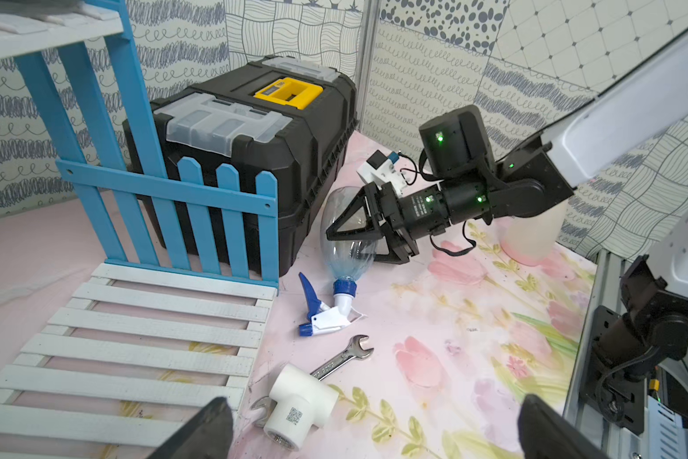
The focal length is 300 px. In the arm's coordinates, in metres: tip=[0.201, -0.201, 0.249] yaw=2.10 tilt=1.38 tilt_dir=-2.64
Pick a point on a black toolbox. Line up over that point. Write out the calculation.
Black toolbox: pixel (270, 116)
Spot straight below the gripper: below the picture
Gap right in the picture ≈ -0.126 m
Gap up in the picture ≈ 0.340 m
Picture right, in the arm's axes = (cos(yaw), sin(yaw)) = (cos(2.10), sin(2.10)) = (-0.505, 0.863)
Picture up, in the arm's axes = (-sin(yaw), cos(yaw)) = (-0.863, -0.505)
Move = gap right · picture right + gap up · picture up = -0.126 · (-0.505, 0.863) + 0.340 · (-0.863, -0.505) = (-0.230, -0.280) m
Target = tip + move = (0.201, -0.201) + (-0.230, -0.280) = (-0.029, -0.481) m
Distance to move = √((-0.230)² + (-0.280)²) = 0.362 m
Lined up before the move (within 0.02 m)? 0.362 ≥ 0.02, so no
